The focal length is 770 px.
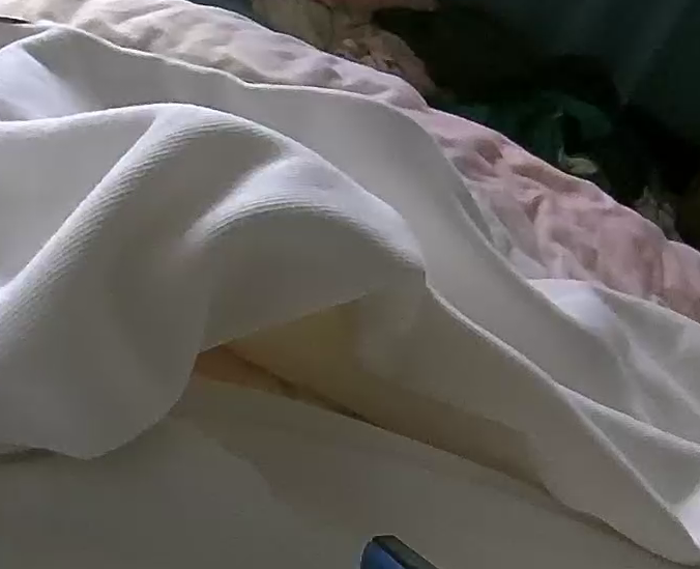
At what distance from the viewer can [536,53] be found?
1.385 m

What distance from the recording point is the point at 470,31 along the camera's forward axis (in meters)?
1.318

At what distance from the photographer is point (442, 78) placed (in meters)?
1.248

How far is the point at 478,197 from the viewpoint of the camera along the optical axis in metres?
0.501

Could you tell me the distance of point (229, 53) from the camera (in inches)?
19.06

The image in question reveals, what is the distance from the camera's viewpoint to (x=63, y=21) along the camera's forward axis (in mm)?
421

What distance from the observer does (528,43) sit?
4.626 feet

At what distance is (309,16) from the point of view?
1.243 m
